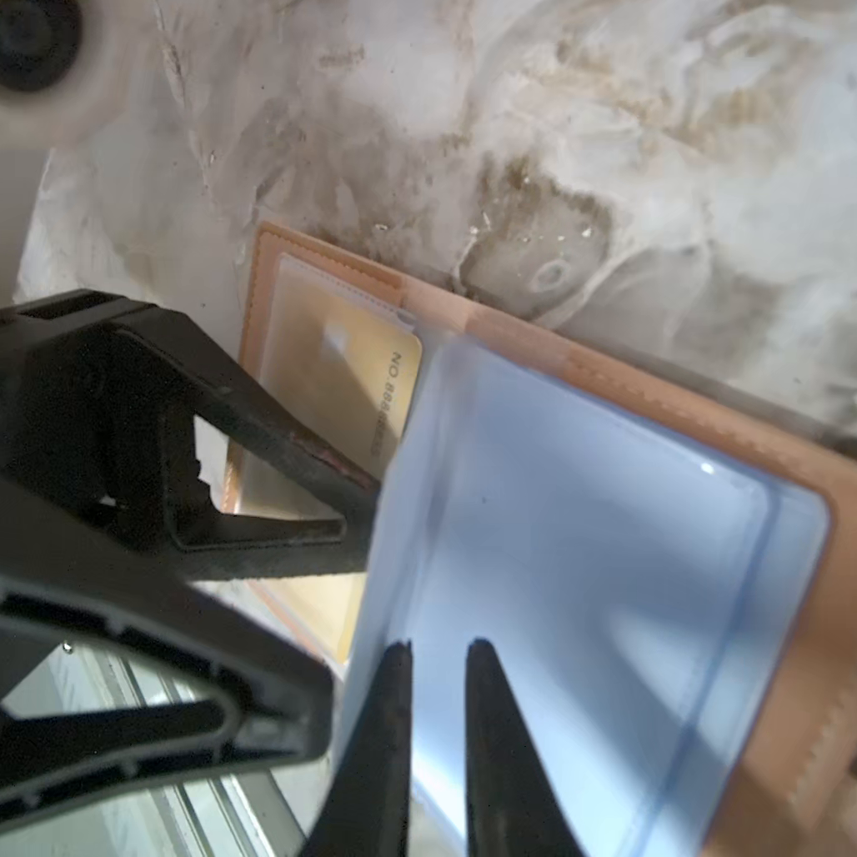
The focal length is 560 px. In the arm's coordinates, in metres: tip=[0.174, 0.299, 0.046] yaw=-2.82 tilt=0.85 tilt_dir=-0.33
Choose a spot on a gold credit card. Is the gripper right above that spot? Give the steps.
Gold credit card: at (342, 354)
Spot straight below the gripper: (516, 622)
Error right in the image ≈ -0.052 m
Error up in the image ≈ 0.051 m
Image right, in the arm's axes = (cos(yaw), sin(yaw)) = (cos(-2.82), sin(-2.82)) = (-0.949, -0.316)
Image up, in the arm's axes = (-sin(yaw), cos(yaw)) = (0.316, -0.949)
Move = error right * image right + error up * image up = -0.052 * (-0.949, -0.316) + 0.051 * (0.316, -0.949) = (0.065, -0.032) m
Target = tip + move = (0.174, 0.299) + (0.065, -0.032) = (0.239, 0.267) m
Length of the move = sqrt(0.065^2 + (-0.032)^2) = 0.072 m
Lined up (within 0.02 m)? 0.072 >= 0.02, so no
